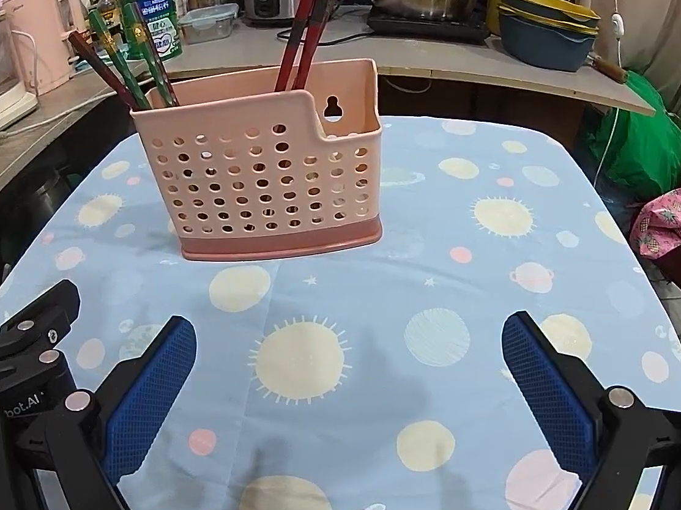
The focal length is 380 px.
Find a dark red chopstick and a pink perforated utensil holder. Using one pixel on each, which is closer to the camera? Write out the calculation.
Dark red chopstick: at (305, 6), depth ≈ 18.7 cm
Pink perforated utensil holder: at (260, 175), depth ≈ 27.4 cm
Comparison: 18.7 < 27.4
Closer: dark red chopstick
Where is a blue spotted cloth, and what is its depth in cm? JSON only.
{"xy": [349, 439], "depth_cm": 20.2}
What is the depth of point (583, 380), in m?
0.071
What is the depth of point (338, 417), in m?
0.214
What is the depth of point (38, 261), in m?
0.317
